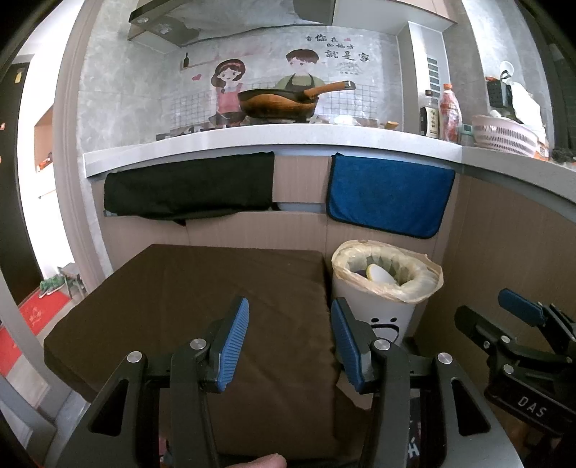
pixel of the counter:
(252, 142)
black cloth (x, y):
(191, 189)
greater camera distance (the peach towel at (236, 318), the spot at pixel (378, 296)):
no peach towel in view
the blue towel camera range:
0.547 m
